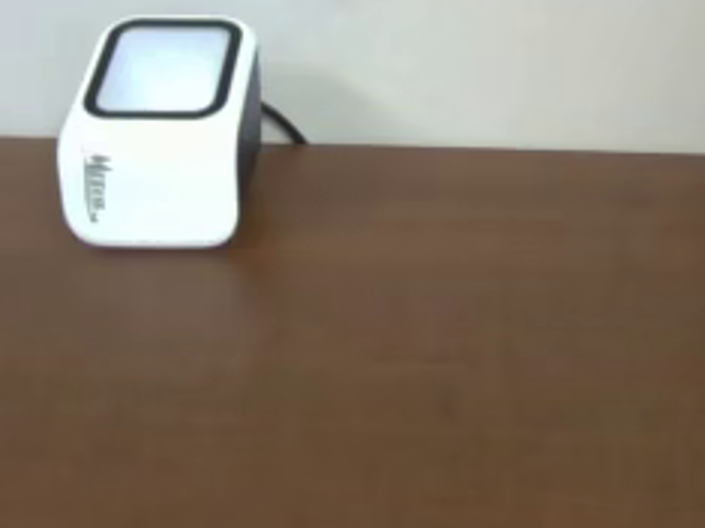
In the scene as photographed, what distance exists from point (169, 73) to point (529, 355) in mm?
249

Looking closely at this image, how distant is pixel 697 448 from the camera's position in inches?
14.43

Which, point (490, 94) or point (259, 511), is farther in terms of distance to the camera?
point (490, 94)

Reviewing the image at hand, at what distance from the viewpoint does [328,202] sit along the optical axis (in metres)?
0.566

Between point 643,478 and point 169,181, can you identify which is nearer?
point 643,478

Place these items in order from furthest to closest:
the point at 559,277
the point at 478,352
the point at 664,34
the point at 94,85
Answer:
the point at 664,34
the point at 94,85
the point at 559,277
the point at 478,352

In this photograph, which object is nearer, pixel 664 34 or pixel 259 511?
pixel 259 511

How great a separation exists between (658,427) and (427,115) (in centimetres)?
30.8

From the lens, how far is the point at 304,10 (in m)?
0.607

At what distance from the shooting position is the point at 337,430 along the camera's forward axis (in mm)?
387

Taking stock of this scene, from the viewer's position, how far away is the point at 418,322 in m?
0.453

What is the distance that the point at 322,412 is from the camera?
39.7cm

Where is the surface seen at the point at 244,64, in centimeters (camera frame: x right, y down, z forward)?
(-5.7, -10.9, 53.8)

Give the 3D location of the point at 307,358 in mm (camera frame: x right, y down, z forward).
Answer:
(-18, 41, 432)

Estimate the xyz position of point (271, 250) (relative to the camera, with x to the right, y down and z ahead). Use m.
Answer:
(-0.041, -0.007, 0.521)

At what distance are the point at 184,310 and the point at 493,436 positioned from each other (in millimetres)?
168

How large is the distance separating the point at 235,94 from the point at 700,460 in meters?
0.300

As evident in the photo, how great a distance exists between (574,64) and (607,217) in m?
0.116

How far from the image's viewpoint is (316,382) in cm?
41.6

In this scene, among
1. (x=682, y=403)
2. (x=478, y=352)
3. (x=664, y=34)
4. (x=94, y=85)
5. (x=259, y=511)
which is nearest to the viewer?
(x=259, y=511)

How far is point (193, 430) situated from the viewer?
0.392m

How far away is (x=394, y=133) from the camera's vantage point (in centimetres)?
63.9

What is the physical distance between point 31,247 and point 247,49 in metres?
0.156
